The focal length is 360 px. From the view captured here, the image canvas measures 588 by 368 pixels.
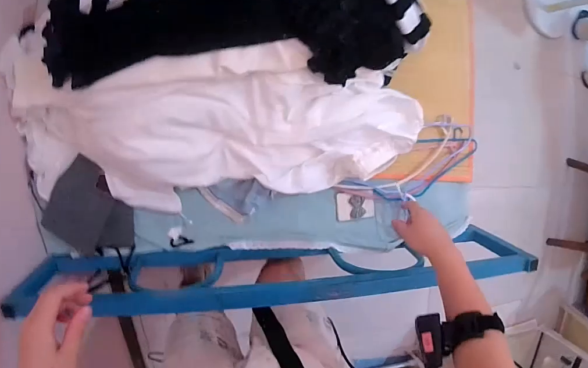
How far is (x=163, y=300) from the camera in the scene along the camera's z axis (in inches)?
21.48

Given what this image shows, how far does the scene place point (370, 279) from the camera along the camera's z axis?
2.092 ft

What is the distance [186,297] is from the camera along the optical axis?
555 mm

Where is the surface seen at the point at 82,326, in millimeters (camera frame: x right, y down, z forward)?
(-198, 122, 268)

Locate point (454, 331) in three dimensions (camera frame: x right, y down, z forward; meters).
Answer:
(0.198, 0.178, 0.382)

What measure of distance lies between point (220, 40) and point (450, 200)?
635mm

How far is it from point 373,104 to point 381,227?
27.9 cm

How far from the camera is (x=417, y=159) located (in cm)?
83.2

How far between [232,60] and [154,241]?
0.419m

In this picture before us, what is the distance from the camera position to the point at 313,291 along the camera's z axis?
60.2cm

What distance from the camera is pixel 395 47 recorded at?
0.627 m

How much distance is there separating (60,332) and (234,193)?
500mm

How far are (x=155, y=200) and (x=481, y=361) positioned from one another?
0.648m

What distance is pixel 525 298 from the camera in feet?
5.605

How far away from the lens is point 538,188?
5.218 ft

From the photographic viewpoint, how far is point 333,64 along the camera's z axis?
1.991 feet

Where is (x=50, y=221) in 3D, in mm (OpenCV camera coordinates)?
(-580, 65, 704)
